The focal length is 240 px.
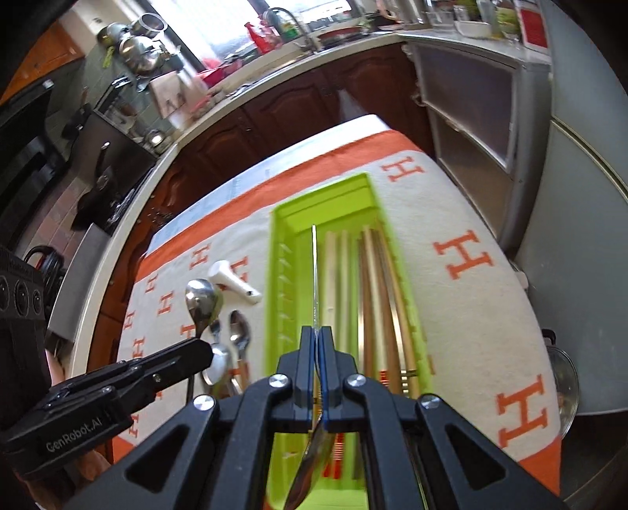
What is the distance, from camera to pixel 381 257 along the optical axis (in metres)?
0.225

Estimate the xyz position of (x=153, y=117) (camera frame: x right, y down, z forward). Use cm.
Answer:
(-83.4, -78.9, 83.7)

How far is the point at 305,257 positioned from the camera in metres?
0.273

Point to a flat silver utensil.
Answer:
(314, 274)

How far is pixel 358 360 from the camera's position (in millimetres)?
184

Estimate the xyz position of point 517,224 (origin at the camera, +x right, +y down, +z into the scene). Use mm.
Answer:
(628, -143, 535)

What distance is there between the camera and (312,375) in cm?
8.4

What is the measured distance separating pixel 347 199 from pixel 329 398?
0.229 m

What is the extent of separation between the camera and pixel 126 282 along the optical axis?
54.6cm

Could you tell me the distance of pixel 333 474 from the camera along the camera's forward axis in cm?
14.0

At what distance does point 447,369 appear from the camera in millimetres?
153

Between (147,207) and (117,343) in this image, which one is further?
(147,207)

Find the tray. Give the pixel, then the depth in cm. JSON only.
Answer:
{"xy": [276, 251], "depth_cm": 24.0}

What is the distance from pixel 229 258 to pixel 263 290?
101 mm

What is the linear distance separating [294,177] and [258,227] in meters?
0.107

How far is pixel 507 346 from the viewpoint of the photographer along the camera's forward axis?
5.39 inches

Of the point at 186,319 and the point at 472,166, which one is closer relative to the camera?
the point at 186,319

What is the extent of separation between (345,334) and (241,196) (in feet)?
1.120

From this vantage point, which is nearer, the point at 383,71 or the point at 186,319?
the point at 186,319
